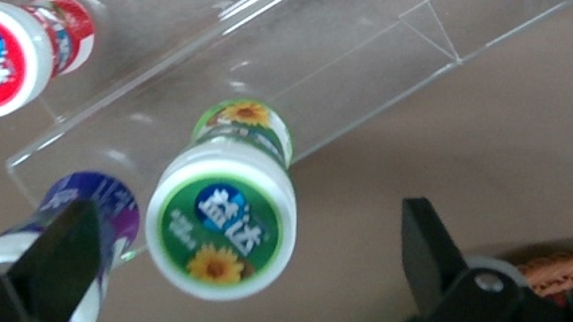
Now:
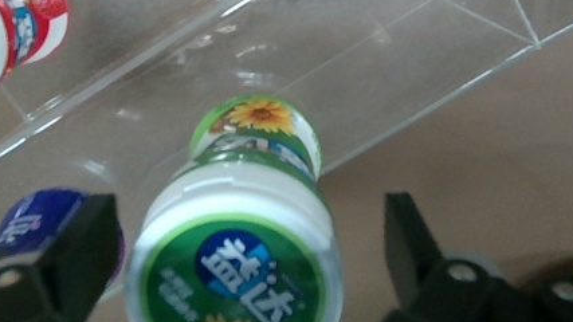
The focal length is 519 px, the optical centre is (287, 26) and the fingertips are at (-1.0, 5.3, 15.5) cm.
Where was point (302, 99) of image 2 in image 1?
[279, 104]
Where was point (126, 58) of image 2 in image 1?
[141, 71]
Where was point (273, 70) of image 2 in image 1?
[257, 80]
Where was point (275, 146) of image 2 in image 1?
[253, 134]
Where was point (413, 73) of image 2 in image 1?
[364, 82]
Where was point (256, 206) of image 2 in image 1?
[237, 169]
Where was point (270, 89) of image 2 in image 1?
[255, 95]
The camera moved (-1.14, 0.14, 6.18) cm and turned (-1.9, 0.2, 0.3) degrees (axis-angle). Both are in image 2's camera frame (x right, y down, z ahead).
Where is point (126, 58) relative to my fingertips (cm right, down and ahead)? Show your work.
In image 1: (141, 71)
Lens distortion: small, but there's too little parallax to triangulate reliably
Estimated depth ≈ 34.4 cm
Right of the camera = (x − centre x) × depth ÷ focal length = (126 − 287) × 34.4 ÷ 519 = -10.7 cm
Down from the camera = (y − centre y) × depth ÷ focal length = (58 − 26) × 34.4 ÷ 519 = 2.1 cm
Offset = (right, down, depth) − fingertips = (-10.7, 2.1, 34.4) − (-1.0, 5.3, 15.5) = (-9.7, -3.2, 18.9) cm
Would the fingertips close on that exact spot? no
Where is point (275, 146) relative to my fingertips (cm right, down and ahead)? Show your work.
In image 1: (253, 134)
Lens distortion: small
Without the rotation = (253, 134) rotated by (1.9, -0.2, -0.3) degrees = (252, 116)
Disparity in y = 116 − 146 = -30 px
Pixels from centre = 116 − 26 = 90 px
Depth = (focal length × move down − pixels from centre × move ahead) ÷ disparity = (519 × 0.14 − 90 × 6.18) ÷ (-30) = (72.66 − 556.2) ÷ (-30) = -483.54 ÷ (-30) = 16.1 cm
Right of the camera = (x − centre x) × depth ÷ focal length = (275 − 287) × 16.1 ÷ 519 = -0.4 cm
Down from the camera = (y − centre y) × depth ÷ focal length = (146 − 26) × 16.1 ÷ 519 = 3.7 cm
Offset = (right, down, depth) − fingertips = (-0.4, 3.7, 16.1) − (-1.0, 5.3, 15.5) = (0.6, -1.6, 0.6) cm
Would the fingertips close on that exact spot? maybe
